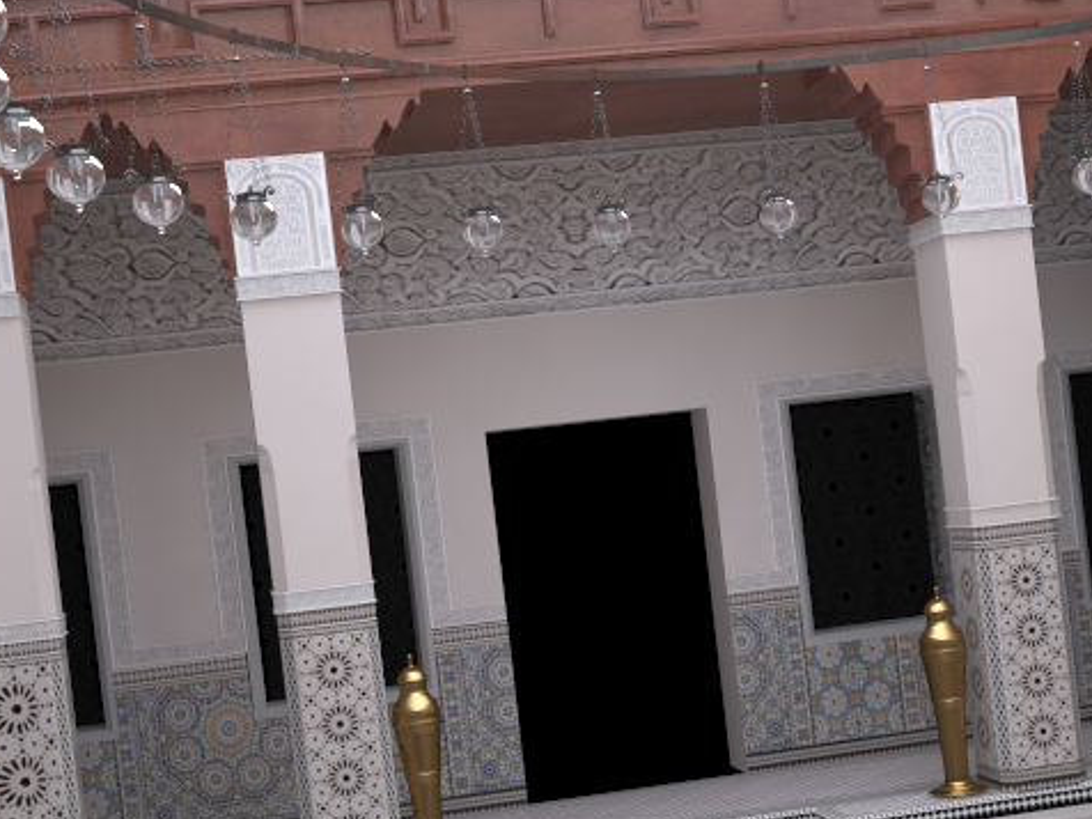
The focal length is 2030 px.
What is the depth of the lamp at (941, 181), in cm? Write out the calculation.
Endpoints: (929, 55), (930, 213)
Physical span ~ 33.1 cm
Span in the image = sqrt((930 - 929)**2 + (213 - 55)**2) = 158 px
Depth = focal length * physical span / span in the image = 2030 * 33.1 / 158 = 425.3 cm
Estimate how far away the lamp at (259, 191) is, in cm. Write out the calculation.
Endpoints: (231, 38), (260, 244)
Physical span ~ 35.3 cm
Span in the image = sqrt((260 - 231)**2 + (244 - 38)**2) = 208 px
Depth = focal length * physical span / span in the image = 2030 * 35.3 / 208 = 344.5 cm
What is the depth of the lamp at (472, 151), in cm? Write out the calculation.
Endpoints: (468, 80), (487, 257)
Physical span ~ 34.5 cm
Span in the image = sqrt((487 - 468)**2 + (257 - 80)**2) = 178 px
Depth = focal length * physical span / span in the image = 2030 * 34.5 / 178 = 393.5 cm
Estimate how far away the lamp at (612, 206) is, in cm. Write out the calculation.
Endpoints: (598, 76), (601, 242)
Physical span ~ 33.8 cm
Span in the image = sqrt((601 - 598)**2 + (242 - 76)**2) = 166 px
Depth = focal length * physical span / span in the image = 2030 * 33.8 / 166 = 413.3 cm
